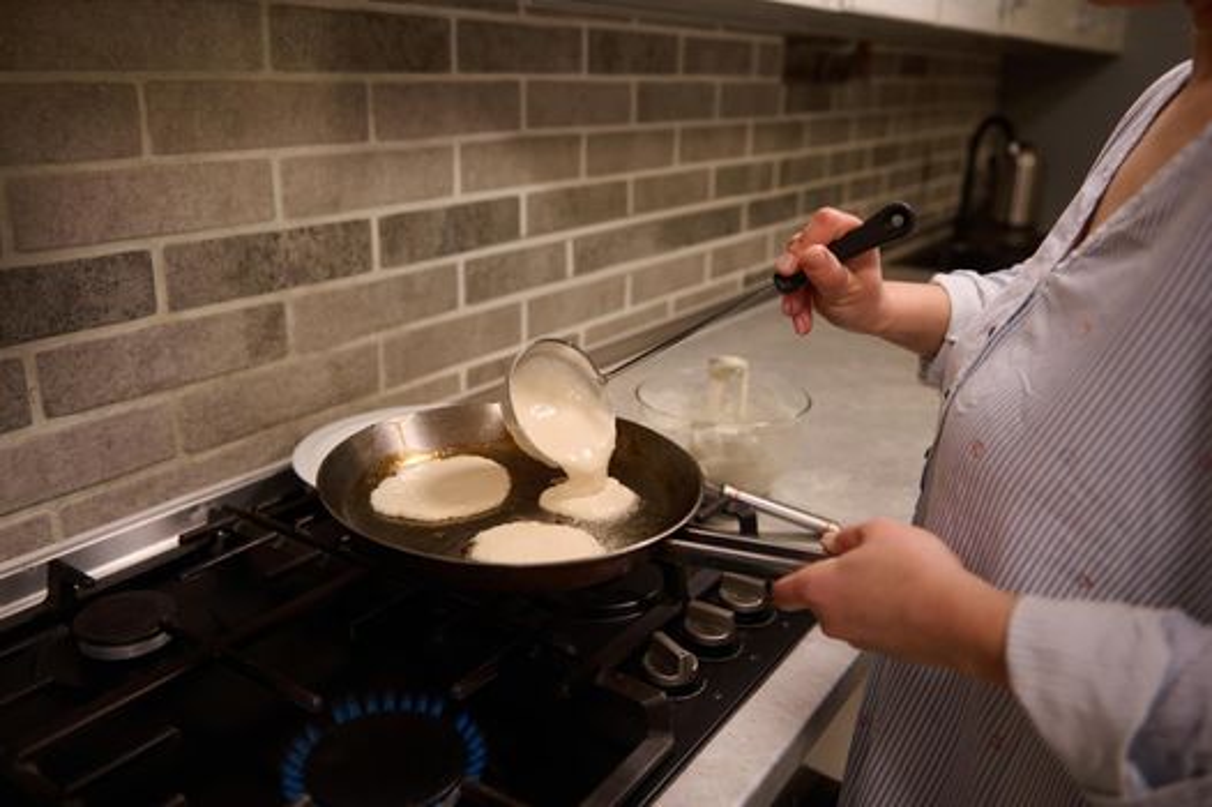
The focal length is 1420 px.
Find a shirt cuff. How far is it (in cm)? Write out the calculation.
Pixel: (1088, 683)
Endpoints: (1067, 600), (1118, 796)
Span in pixels = √((1118 - 1067)² + (796 - 600)²) = 203 px
True span ≈ 10.5 cm
Depth = focal length × true span / span in pixels = 1420 × 10.5 / 203 = 73.4 cm
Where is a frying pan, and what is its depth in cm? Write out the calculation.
Pixel: (528, 478)
Endpoints: (316, 478), (823, 552)
Span in pixels = √((823 - 316)² + (552 - 478)²) = 512 px
True span ≈ 37.3 cm
Depth = focal length × true span / span in pixels = 1420 × 37.3 / 512 = 103.4 cm
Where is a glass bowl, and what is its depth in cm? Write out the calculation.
Pixel: (729, 423)
Endpoints: (637, 393), (800, 443)
Span in pixels = √((800 - 637)² + (443 - 393)²) = 170 px
True span ≈ 14.3 cm
Depth = focal length × true span / span in pixels = 1420 × 14.3 / 170 = 119.4 cm
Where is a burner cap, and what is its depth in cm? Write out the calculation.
Pixel: (123, 626)
Endpoints: (77, 639), (176, 609)
Span in pixels = √((176 - 77)² + (639 - 609)²) = 103 px
True span ≈ 6.7 cm
Depth = focal length × true span / span in pixels = 1420 × 6.7 / 103 = 92.4 cm
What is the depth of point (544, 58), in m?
1.274
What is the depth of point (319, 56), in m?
1.059
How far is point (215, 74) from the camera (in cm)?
99.4
